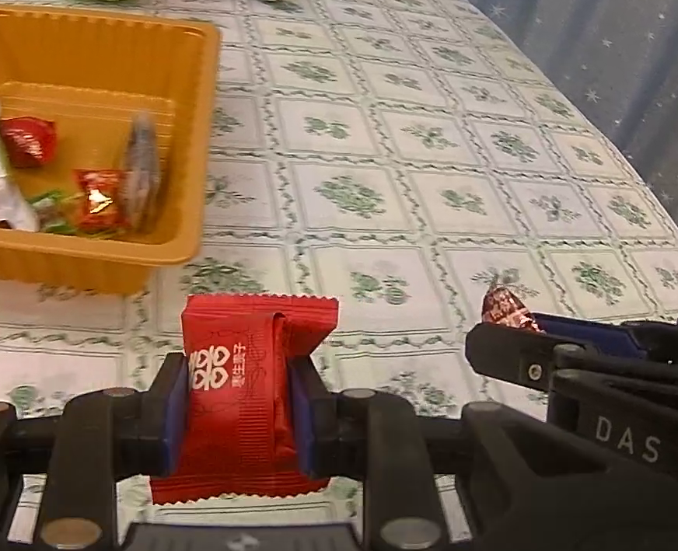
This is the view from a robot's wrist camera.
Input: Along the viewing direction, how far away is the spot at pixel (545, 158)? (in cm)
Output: approx. 55.0 centimetres
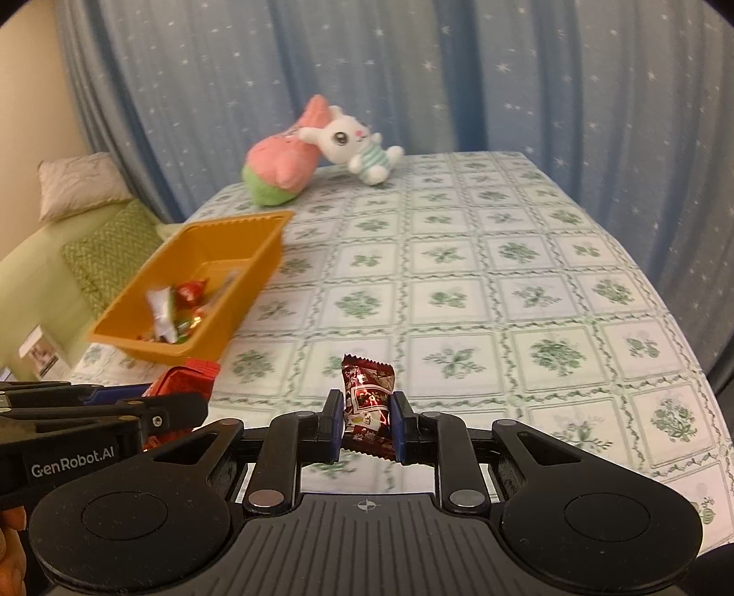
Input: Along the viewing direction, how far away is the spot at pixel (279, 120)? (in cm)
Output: approx. 89.7 centimetres
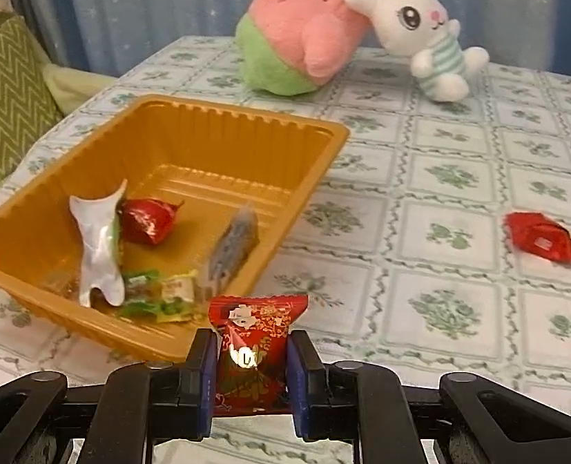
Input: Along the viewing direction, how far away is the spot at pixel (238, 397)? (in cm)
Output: approx. 13.0 centimetres
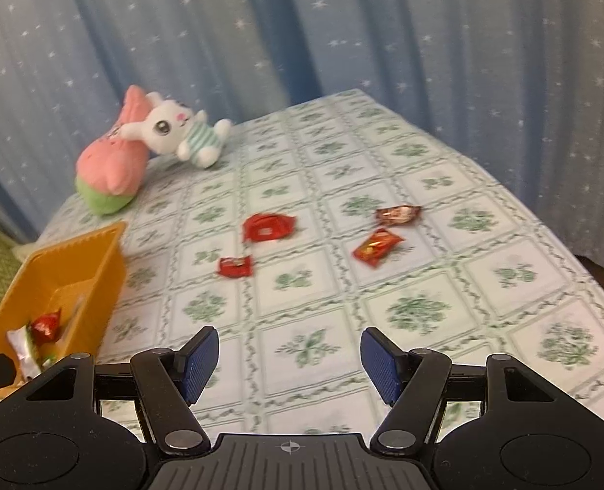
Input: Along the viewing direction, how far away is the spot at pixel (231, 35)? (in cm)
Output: approx. 68.9 centimetres
